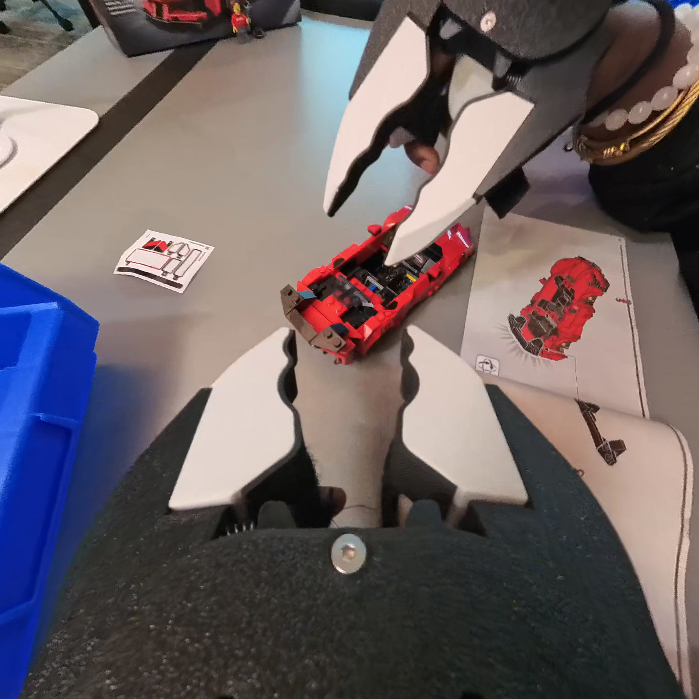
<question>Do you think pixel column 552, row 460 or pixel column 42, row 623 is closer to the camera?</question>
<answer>pixel column 552, row 460</answer>
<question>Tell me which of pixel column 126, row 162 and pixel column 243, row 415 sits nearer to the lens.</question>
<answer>pixel column 243, row 415</answer>
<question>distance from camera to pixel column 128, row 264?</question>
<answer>approx. 241 mm</answer>
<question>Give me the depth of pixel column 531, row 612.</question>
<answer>approx. 43 mm</answer>
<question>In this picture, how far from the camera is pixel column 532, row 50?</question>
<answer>approx. 121 mm</answer>
